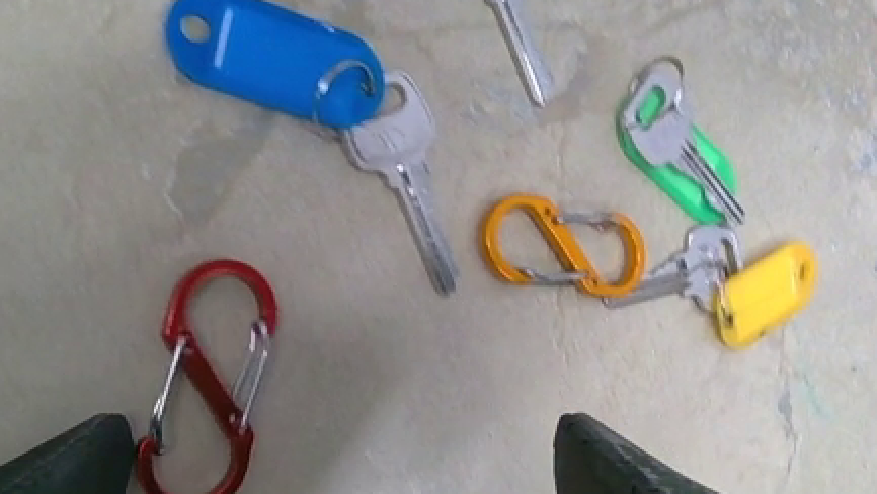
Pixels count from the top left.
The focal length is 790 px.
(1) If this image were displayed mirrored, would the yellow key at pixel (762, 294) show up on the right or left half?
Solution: left
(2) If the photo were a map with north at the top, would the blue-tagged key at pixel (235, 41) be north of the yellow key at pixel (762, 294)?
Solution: yes
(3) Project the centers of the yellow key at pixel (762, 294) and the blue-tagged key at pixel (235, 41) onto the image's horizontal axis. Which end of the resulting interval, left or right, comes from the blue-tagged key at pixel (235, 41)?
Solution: left
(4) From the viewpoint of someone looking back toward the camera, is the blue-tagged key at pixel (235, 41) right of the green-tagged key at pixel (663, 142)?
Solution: yes
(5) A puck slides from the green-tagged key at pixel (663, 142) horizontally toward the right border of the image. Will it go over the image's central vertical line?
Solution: no
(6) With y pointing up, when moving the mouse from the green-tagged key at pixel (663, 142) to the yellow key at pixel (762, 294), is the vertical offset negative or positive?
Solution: negative
